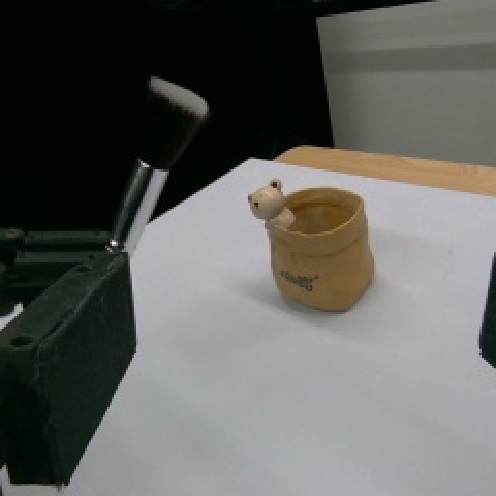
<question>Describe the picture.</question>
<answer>A tan sack-shaped pot with a little bear on its rim stands on a white tabletop, with dark gripper fingers at the edges and a brush with dark, light-tipped bristles at the left.</answer>
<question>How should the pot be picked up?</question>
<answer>Grip it gently around its body and avoid pulling on the small bear figure at the rim.</answer>
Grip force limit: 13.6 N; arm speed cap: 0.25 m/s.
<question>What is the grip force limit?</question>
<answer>13.6 N</answer>
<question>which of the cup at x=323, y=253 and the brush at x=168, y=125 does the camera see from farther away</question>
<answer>the cup</answer>
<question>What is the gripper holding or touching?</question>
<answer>A brush, at the left finger</answer>
